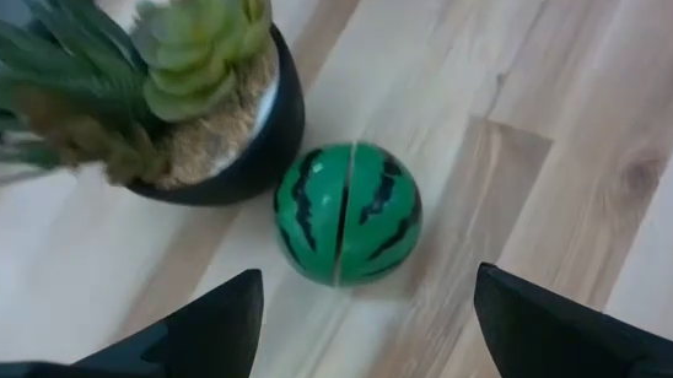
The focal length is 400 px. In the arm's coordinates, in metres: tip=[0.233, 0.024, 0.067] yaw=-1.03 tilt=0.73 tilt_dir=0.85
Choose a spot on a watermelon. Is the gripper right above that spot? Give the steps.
Watermelon: at (345, 211)
Going straight down, the gripper lands at: (398, 313)
Offset right in the image: about -0.011 m
Offset up in the image: about 0.030 m
Image right, in the arm's axes = (cos(yaw), sin(yaw)) = (cos(-1.03), sin(-1.03)) = (0.515, -0.857)
Image up, in the arm's axes = (-sin(yaw), cos(yaw)) = (0.857, 0.515)
Move = offset right * image right + offset up * image up = -0.011 * (0.515, -0.857) + 0.030 * (0.857, 0.515) = (0.020, 0.025) m
New position = tip + move = (0.233, 0.024) + (0.020, 0.025) = (0.253, 0.049) m
Distance to move = sqrt(0.020^2 + 0.025^2) = 0.032 m
Lined up (within 0.02 m)? 0.032 >= 0.02, so no
